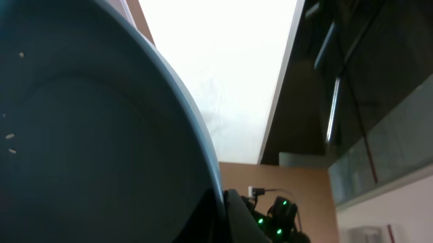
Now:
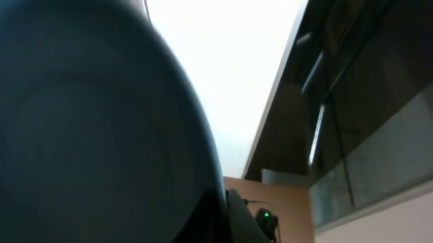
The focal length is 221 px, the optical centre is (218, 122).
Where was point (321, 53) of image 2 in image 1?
[333, 23]
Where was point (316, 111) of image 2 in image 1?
[331, 85]
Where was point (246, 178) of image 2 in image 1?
[262, 163]
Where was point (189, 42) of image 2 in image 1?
[187, 30]
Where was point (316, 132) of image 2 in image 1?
[333, 108]
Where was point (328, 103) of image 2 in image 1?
[343, 76]
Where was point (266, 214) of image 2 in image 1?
[285, 203]
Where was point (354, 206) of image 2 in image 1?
[378, 182]
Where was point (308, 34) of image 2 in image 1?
[317, 4]
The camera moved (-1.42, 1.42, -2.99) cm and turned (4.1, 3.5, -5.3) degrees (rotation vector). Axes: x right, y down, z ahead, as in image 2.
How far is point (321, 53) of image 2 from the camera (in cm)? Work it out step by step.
Match in image 1: (333, 23)
Lens distortion: small
Corrected for the turn = (333, 23) rotated by (-4.1, -3.5, 5.3) degrees = (321, 54)
Parallax in y = 54 - 53 = 1 px, too small to triangulate
Depth: about 197.5 cm
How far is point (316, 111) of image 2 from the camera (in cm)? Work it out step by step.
Match in image 1: (331, 85)
Lens distortion: small
Corrected for the turn = (331, 85) rotated by (-4.1, -3.5, 5.3) degrees = (316, 111)
Parallax in x = 316 - 316 = 0 px, too small to triangulate
Depth: about 214.6 cm
